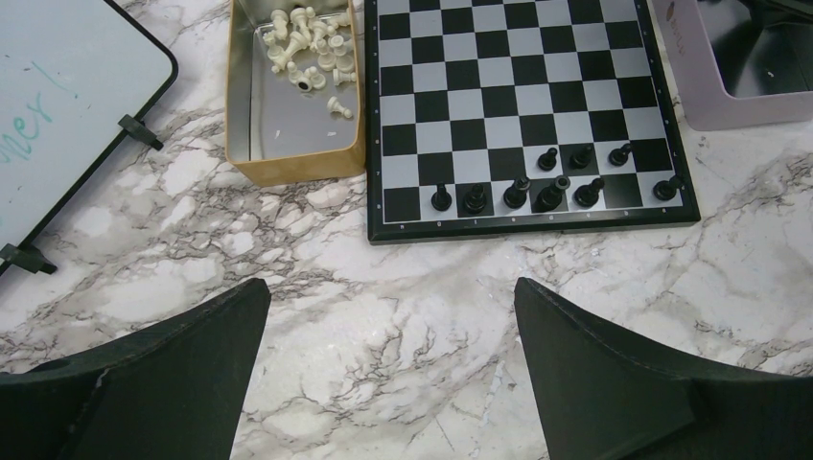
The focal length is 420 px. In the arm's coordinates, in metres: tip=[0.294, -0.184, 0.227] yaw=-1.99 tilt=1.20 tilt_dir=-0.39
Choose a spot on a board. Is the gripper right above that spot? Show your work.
Board: at (88, 71)
Where the gripper would land: (417, 337)
Error right in the image ≈ -0.287 m
Error up in the image ≈ 0.227 m
Image right, in the arm's axes = (cos(yaw), sin(yaw)) = (cos(-1.99), sin(-1.99)) = (-0.407, -0.913)
Image up, in the arm's axes = (-sin(yaw), cos(yaw)) = (0.913, -0.407)
Move = error right × image right + error up × image up = -0.287 × (-0.407, -0.913) + 0.227 × (0.913, -0.407) = (0.324, 0.170) m
Target = tip + move = (0.294, -0.184) + (0.324, 0.170) = (0.618, -0.014) m
Distance to move = √(0.324² + 0.170²) = 0.366 m
Lined up (within 0.02 m)? 0.366 ≥ 0.02, so no
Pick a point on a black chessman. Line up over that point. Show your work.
Black chessman: at (585, 196)
Where the gripper would land: (417, 337)
Error right in the image ≈ 0.144 m
Error up in the image ≈ 0.110 m
Image right, in the arm's axes = (cos(yaw), sin(yaw)) = (cos(-1.99), sin(-1.99)) = (-0.407, -0.913)
Image up, in the arm's axes = (-sin(yaw), cos(yaw)) = (0.913, -0.407)
Move = error right × image right + error up × image up = 0.144 × (-0.407, -0.913) + 0.110 × (0.913, -0.407) = (0.042, -0.176) m
Target = tip + move = (0.294, -0.184) + (0.042, -0.176) = (0.336, -0.360) m
Distance to move = √(0.042² + (-0.176)²) = 0.181 m
Lined up before moving (within 0.02 m)? 0.181 ≥ 0.02, so no
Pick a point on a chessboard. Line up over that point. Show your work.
Chessboard: at (523, 136)
Where the gripper would land: (417, 337)
Error right in the image ≈ 0.099 m
Error up in the image ≈ 0.173 m
Image right, in the arm's axes = (cos(yaw), sin(yaw)) = (cos(-1.99), sin(-1.99)) = (-0.407, -0.913)
Image up, in the arm's axes = (-sin(yaw), cos(yaw)) = (0.913, -0.407)
Move = error right × image right + error up × image up = 0.099 × (-0.407, -0.913) + 0.173 × (0.913, -0.407) = (0.118, -0.161) m
Target = tip + move = (0.294, -0.184) + (0.118, -0.161) = (0.412, -0.345) m
Distance to move = √(0.118² + (-0.161)²) = 0.200 m
Lined up before moving (within 0.02 m)? 0.200 ≥ 0.02, so no
